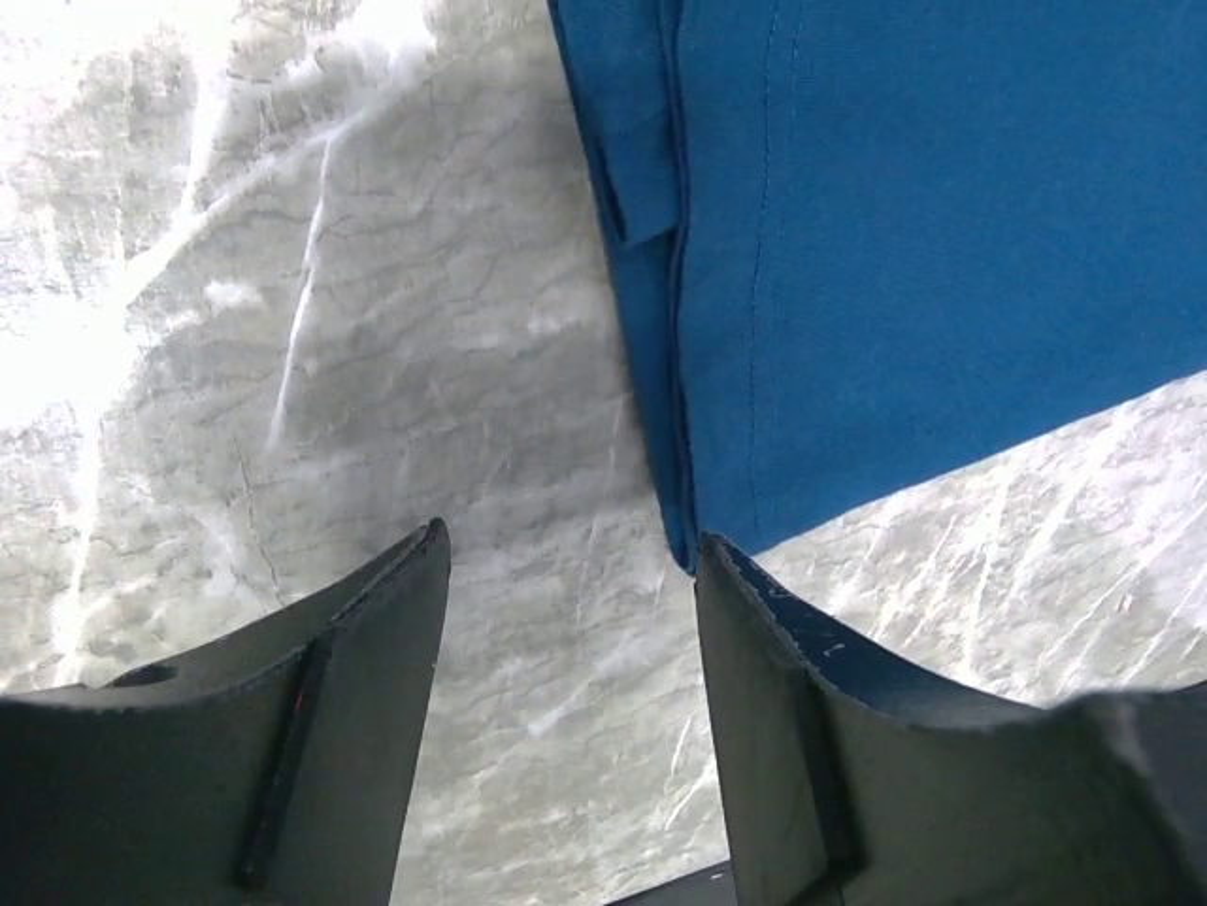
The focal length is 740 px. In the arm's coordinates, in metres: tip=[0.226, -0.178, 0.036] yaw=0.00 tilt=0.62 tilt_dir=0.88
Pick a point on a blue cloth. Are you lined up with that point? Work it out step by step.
Blue cloth: pixel (902, 225)
Where the gripper would land if it went straight down: (526, 489)
Offset right in the picture: about 0.096 m
Offset up in the picture: about 0.057 m
Picture right, in the arm's axes = (cos(yaw), sin(yaw)) = (cos(0.00), sin(0.00)) = (1.000, 0.000)
Picture up, in the arm's axes = (-sin(yaw), cos(yaw)) = (0.000, 1.000)
Move = offset right * picture right + offset up * picture up = 0.096 * (1.000, 0.000) + 0.057 * (0.000, 1.000) = (0.096, 0.057) m
Target = tip + move = (0.226, -0.178) + (0.096, 0.057) = (0.322, -0.121) m
Length of the move = sqrt(0.096^2 + 0.057^2) = 0.112 m
Lined up (within 0.02 m)? 0.112 >= 0.02, so no
